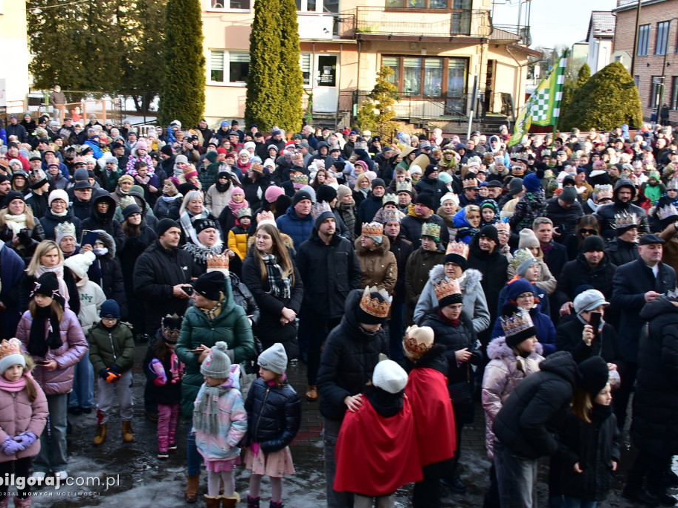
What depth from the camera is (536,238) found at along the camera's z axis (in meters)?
7.82

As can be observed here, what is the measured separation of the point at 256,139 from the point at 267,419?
1577 centimetres

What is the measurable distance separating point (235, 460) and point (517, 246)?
501 centimetres

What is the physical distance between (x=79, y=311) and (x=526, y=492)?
15.2 feet

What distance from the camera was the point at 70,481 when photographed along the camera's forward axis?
6087 millimetres

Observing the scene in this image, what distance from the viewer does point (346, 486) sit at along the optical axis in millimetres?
4887

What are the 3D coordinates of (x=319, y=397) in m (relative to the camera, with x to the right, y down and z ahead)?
(-0.22, 1.57, 7.95)

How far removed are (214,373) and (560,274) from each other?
4.03 metres

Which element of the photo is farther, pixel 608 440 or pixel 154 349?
pixel 154 349

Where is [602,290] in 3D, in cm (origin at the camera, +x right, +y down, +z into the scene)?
(273, 37, 756)

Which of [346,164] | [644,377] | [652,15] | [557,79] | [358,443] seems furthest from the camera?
[652,15]

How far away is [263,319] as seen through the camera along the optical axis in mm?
7418

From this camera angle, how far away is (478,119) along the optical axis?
33.3 meters

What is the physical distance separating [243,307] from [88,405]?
2.11 metres

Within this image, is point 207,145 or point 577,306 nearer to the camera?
point 577,306

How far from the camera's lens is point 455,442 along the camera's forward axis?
17.3 ft

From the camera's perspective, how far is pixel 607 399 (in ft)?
16.8

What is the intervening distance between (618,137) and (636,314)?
17.6 metres

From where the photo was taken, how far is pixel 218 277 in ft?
20.0

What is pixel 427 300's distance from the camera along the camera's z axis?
672 centimetres

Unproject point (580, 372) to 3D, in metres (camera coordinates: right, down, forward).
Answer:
(1.67, 0.82, 5.03)

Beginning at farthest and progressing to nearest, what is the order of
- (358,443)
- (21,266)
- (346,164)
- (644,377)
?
(346,164) > (21,266) > (644,377) > (358,443)

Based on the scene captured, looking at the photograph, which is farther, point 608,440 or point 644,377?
point 644,377
